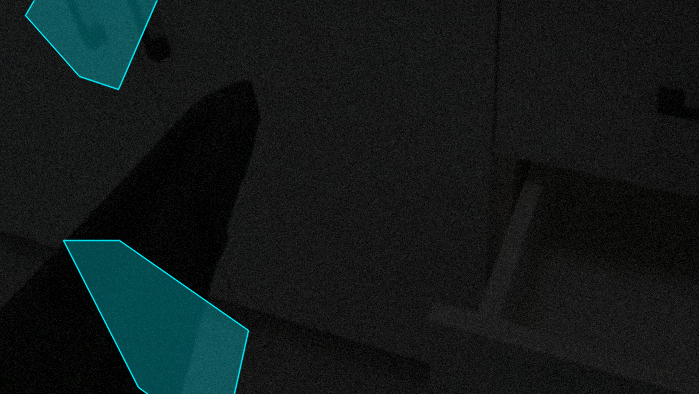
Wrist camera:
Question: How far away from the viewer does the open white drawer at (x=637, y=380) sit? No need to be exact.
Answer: 465 mm

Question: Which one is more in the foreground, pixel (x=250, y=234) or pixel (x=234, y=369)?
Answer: pixel (x=250, y=234)

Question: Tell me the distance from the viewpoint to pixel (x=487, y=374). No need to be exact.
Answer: 540 mm

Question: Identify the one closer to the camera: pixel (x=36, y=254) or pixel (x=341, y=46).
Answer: pixel (x=341, y=46)

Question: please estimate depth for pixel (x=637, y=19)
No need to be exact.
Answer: 474 mm

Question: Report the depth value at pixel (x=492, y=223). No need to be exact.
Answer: 705 mm

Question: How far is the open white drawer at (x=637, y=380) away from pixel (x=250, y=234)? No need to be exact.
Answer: 546 mm

